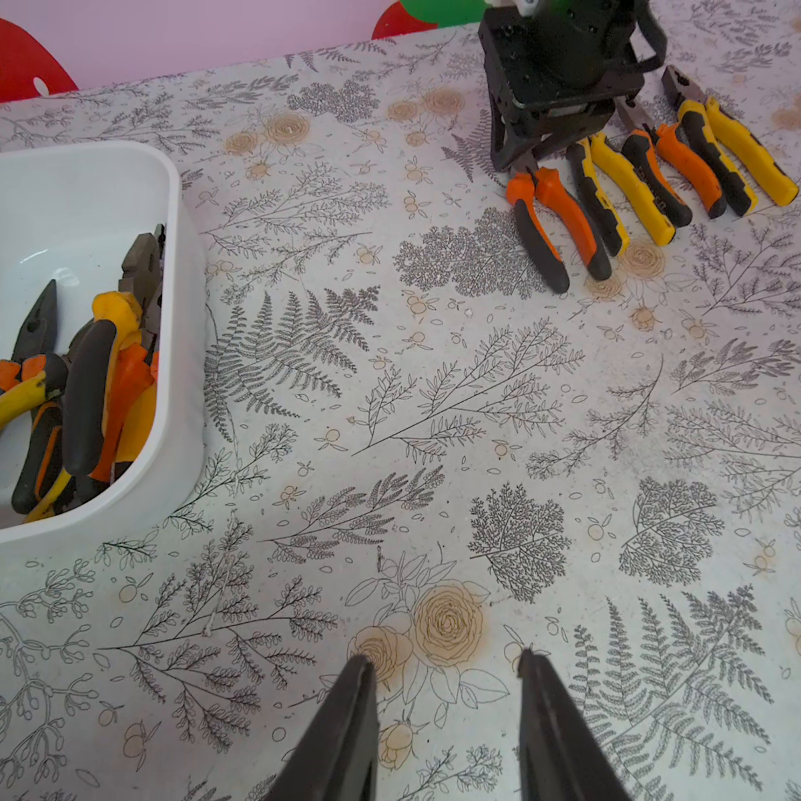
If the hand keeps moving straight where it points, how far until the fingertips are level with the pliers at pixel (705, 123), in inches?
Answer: 14.9 in in the pointing direction.
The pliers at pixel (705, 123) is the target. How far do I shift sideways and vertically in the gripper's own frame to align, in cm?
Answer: Go 20.7 cm right and 12.3 cm up.
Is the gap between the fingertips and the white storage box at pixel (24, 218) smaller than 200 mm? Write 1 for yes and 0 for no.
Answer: 0
